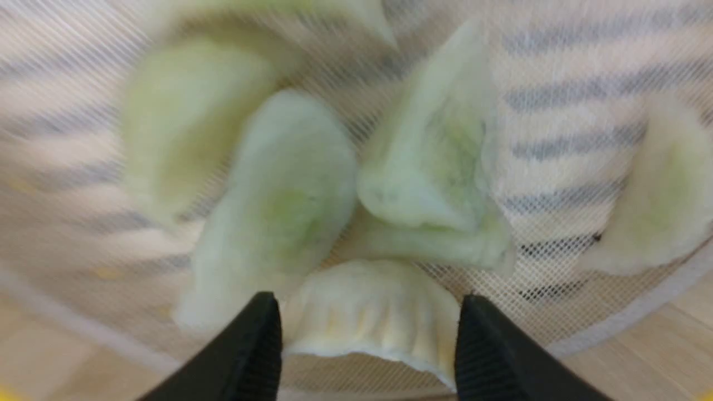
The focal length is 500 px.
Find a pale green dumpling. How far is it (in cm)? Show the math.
Location: (278, 219)
Edges: (219, 201), (331, 247)
Size in pixels = sqrt((331 - 219)^2 + (247 - 201)^2) = 121 px
Real size ≈ 3.3 cm
Distance = focal length * real size / size in pixels = 500 * 3.3 / 121 = 13.6 cm
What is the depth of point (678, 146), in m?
0.13
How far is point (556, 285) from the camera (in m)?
0.15
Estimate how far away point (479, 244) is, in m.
0.14
